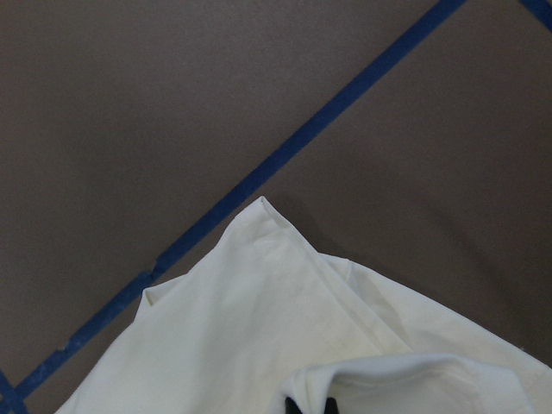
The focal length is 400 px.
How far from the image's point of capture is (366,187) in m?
0.225

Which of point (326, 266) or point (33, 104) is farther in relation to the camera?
point (33, 104)

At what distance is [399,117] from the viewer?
223 mm

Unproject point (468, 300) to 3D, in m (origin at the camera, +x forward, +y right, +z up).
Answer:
(0.214, 0.103, -0.051)

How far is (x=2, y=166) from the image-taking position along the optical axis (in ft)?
0.859

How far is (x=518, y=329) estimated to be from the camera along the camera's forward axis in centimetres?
21.0

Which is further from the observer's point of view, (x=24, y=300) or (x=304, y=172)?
(x=24, y=300)

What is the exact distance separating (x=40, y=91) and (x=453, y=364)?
283mm

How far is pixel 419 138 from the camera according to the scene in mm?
221

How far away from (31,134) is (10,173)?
0.029 metres

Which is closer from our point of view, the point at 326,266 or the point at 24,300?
the point at 326,266

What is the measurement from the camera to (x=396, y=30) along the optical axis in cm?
22.4

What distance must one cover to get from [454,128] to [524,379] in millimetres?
132

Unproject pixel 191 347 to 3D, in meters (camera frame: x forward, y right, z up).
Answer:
(0.224, -0.048, -0.079)

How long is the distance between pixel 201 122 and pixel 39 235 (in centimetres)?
12.9

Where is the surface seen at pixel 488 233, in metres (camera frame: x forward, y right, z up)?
(0.214, 0.113, -0.015)

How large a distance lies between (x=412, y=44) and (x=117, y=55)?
17.8 centimetres

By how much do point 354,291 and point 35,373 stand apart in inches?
8.25

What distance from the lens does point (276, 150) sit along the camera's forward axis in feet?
0.765

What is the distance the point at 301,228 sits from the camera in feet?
0.753

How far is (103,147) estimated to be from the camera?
0.250 m
